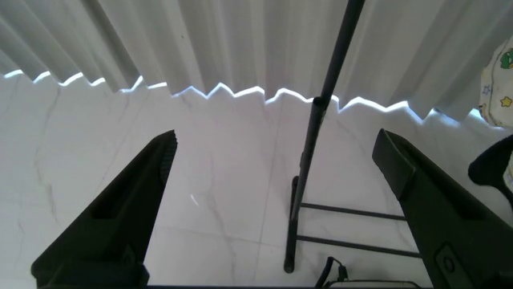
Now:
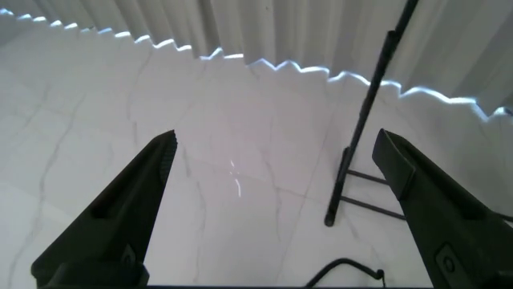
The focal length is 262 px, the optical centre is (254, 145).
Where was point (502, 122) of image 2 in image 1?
[433, 121]
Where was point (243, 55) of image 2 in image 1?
[167, 84]
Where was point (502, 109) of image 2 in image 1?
[432, 110]
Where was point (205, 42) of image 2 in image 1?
[122, 74]
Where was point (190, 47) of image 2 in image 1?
[105, 81]
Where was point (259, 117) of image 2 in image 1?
[197, 156]
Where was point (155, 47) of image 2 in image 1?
[61, 85]
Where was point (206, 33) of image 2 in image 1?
[120, 64]
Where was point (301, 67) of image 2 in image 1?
[234, 92]
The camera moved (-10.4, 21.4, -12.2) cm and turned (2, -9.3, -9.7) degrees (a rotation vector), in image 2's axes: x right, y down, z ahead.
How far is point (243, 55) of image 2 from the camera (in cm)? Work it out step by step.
Same point in image 1: (167, 84)
Lens distortion: small
With the camera's turn undone = (167, 84) rotated by (-2, 9.3, 9.7) degrees = (223, 86)
Shift in y = 86 - 55 = 31 px
Pixels from centre = 86 - 145 = -59 px
Depth = (focal length * move down - pixels from centre * move ahead) / shift = (262 * 21.4 - (-59) * (-12.2)) / 31 = (5606.8 - 719.8) / 31 = 4887 / 31 = 157.6 cm
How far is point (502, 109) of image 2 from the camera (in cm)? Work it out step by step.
Same point in image 1: (432, 110)
Lens distortion: small
With the camera's turn undone = (432, 110) rotated by (-2, 9.3, 9.7) degrees = (505, 154)
Shift in y = 154 - 109 = 45 px
Pixels from centre = 154 - 145 = 9 px
Depth = (focal length * move down - pixels from centre * move ahead) / shift = (262 * 21.4 - 9 * (-12.2)) / 45 = (5606.8 - (-109.8)) / 45 = 5716.6 / 45 = 127.0 cm
